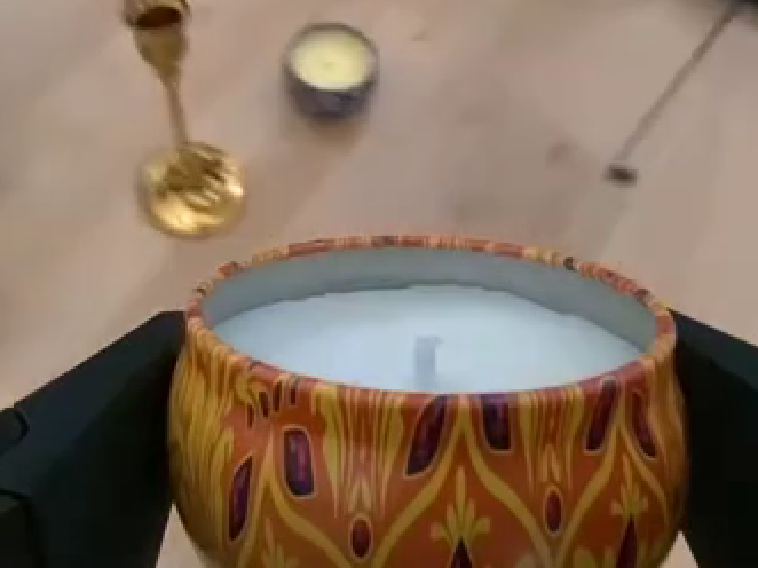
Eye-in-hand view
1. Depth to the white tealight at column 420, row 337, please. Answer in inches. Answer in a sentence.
Seen from the camera, the white tealight at column 420, row 337 lies at a depth of 3.8 in.
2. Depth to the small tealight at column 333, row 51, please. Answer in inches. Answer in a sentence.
Seen from the camera, the small tealight at column 333, row 51 lies at a depth of 19.4 in.
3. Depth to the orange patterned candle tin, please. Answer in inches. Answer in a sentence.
Seen from the camera, the orange patterned candle tin lies at a depth of 2.5 in.
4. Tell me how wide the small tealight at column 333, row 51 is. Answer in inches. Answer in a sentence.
The physical width of the small tealight at column 333, row 51 comes out to 2.4 in.
